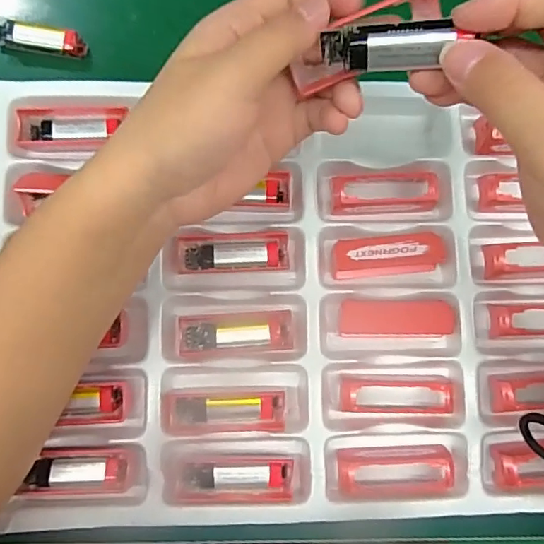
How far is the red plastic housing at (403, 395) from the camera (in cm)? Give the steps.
Edges: (339, 395), (454, 396)
Real size ≈ 8.3 cm
Size in the image = √((454 - 339)² + (396 - 395)²) = 115 px
Focal length ≈ 520 px
Distance from the camera = focal length · real size / size in the image = 520 · 8.3 / 115 = 37.5 cm
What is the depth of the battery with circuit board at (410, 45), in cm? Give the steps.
Edges: (320, 49), (480, 37)
Real size ≈ 7.1 cm
Size in the image = √((480 - 320)² + (49 - 37)²) = 160 px
Distance from the camera = focal length · real size / size in the image = 520 · 7.1 / 160 = 23.1 cm
